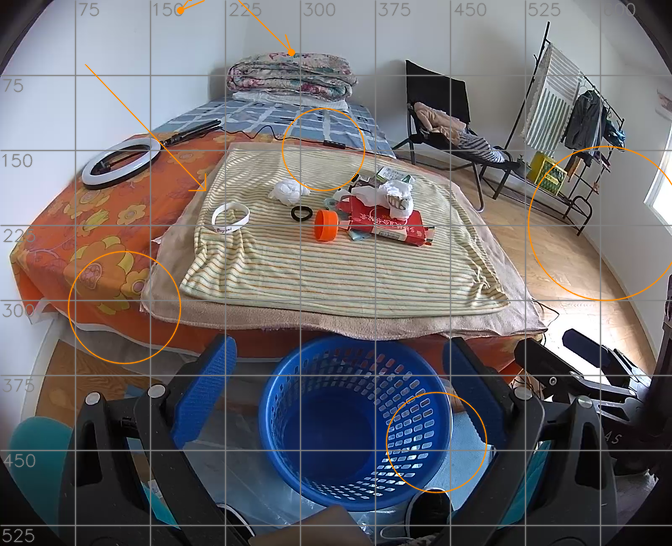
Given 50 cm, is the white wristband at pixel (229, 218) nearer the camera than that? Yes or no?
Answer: Yes
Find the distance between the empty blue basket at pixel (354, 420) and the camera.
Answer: About 48 cm
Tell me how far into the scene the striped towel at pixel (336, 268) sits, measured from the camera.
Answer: About 36 cm
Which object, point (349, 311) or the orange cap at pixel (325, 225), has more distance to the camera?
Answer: The orange cap at pixel (325, 225)
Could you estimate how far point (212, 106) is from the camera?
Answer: About 109 cm
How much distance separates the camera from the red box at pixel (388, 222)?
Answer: About 42 cm
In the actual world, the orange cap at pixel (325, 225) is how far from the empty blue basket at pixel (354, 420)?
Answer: About 41 cm
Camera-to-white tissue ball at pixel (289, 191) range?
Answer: About 42 cm
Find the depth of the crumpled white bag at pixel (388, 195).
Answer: About 40 cm
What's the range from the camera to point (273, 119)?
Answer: About 95 cm
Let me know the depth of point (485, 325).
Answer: About 35 cm
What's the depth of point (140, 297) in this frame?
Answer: About 26 cm
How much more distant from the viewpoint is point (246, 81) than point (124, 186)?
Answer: About 70 cm
